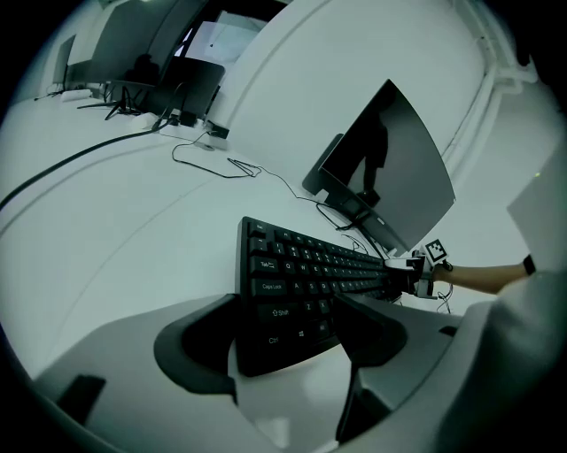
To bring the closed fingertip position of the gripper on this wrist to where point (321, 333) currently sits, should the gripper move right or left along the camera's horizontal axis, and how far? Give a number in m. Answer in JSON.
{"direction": "right", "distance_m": 0.023}

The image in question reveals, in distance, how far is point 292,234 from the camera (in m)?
0.143

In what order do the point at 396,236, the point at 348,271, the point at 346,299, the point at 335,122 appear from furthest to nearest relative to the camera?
the point at 396,236 > the point at 335,122 > the point at 348,271 > the point at 346,299

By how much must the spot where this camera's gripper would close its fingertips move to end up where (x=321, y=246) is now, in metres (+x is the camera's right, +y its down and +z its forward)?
(0.034, -0.031, 0.045)

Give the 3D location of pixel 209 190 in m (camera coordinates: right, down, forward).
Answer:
(-0.125, -0.060, 0.198)

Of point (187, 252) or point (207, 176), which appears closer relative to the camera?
point (187, 252)

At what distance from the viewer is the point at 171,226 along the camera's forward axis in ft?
0.385

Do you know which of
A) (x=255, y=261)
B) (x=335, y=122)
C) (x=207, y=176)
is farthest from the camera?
(x=335, y=122)

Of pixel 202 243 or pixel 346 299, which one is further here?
pixel 202 243

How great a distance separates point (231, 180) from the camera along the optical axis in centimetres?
26.7

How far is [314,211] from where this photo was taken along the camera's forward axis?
42.4 cm

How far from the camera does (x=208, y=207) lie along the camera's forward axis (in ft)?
0.562

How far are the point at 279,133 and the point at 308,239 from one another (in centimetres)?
50.8

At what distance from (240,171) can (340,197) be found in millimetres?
387

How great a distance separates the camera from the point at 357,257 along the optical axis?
198 millimetres

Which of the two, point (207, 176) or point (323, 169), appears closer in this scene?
point (207, 176)

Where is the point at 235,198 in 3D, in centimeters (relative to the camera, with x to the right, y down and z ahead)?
(-8.9, -5.1, 22.5)

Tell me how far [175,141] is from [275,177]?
32.7 cm

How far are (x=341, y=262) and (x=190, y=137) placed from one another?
48.4 centimetres

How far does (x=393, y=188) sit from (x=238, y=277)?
52.0cm

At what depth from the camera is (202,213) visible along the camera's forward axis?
15.6 cm

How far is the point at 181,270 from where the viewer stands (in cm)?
9.6

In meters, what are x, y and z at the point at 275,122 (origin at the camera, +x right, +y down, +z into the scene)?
(-0.043, -0.414, 0.448)

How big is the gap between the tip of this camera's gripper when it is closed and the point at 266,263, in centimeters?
3.4

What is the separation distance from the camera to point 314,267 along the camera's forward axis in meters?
0.133

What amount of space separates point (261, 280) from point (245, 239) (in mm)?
40

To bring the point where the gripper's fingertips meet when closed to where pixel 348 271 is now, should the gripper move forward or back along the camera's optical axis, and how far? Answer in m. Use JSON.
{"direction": "forward", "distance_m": 0.050}
